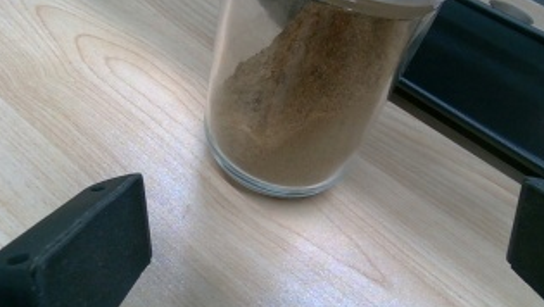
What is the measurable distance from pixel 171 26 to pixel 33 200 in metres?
0.093

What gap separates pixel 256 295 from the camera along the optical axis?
86mm

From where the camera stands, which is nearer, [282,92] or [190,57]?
[282,92]

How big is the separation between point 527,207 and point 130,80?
0.118 m

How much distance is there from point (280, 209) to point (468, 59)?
140mm

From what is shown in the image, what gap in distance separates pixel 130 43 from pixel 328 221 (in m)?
0.098

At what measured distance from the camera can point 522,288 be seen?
0.104 metres

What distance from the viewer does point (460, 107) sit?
0.490 feet

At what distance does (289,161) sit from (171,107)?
51mm

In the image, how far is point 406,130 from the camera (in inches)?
5.73

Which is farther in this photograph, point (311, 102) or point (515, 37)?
point (515, 37)

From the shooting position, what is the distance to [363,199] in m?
0.115

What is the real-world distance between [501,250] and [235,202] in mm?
84

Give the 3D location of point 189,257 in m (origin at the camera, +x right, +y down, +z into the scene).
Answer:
(-0.019, 0.025, 0.089)

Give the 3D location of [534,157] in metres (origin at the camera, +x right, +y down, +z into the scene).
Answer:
(0.101, 0.002, 0.137)

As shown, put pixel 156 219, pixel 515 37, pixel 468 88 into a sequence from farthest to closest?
pixel 515 37 > pixel 468 88 > pixel 156 219

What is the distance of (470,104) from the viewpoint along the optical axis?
0.500ft

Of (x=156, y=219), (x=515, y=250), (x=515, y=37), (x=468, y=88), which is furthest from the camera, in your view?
(x=515, y=37)

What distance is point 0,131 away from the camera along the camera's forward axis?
0.338ft

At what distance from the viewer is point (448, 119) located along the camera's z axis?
154mm

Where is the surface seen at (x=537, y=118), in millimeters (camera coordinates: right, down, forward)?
(118, -16, 159)

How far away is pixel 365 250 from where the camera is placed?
102 mm

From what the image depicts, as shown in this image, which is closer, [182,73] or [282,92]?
[282,92]
